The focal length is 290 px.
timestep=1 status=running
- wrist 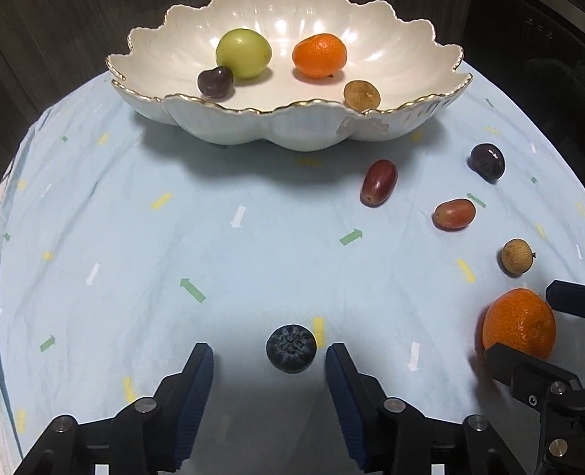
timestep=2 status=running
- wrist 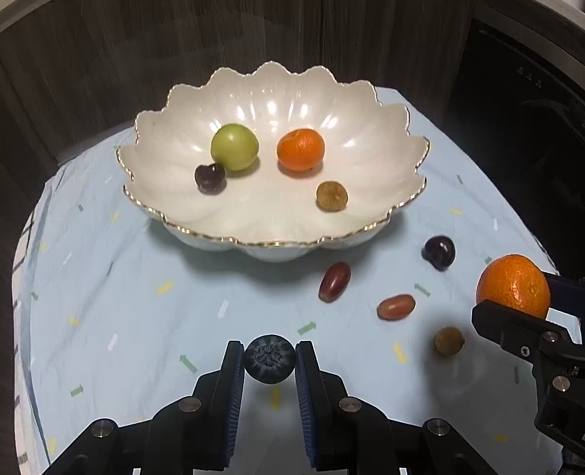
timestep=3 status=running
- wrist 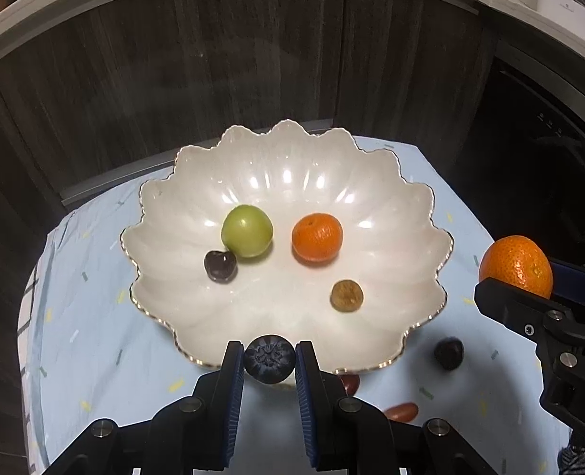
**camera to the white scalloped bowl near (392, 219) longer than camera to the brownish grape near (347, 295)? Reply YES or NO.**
YES

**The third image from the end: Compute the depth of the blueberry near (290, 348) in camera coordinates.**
120 mm

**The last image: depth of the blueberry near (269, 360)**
110 mm

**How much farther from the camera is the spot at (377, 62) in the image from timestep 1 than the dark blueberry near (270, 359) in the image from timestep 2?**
146 mm

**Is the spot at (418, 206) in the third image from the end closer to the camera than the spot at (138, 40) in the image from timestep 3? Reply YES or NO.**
YES

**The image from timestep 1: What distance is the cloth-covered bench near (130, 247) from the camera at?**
155 mm

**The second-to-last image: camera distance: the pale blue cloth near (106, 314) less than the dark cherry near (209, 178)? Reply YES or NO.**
YES

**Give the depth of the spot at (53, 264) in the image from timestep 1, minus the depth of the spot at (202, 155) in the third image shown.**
-157 mm

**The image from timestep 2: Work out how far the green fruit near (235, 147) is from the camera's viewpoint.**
266 mm

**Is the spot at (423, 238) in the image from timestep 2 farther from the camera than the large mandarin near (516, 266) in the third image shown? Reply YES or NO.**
YES

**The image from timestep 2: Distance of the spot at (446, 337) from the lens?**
188 mm

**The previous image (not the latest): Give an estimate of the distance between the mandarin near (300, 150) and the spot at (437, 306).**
185 mm

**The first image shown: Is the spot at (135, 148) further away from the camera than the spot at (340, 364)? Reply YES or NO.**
YES

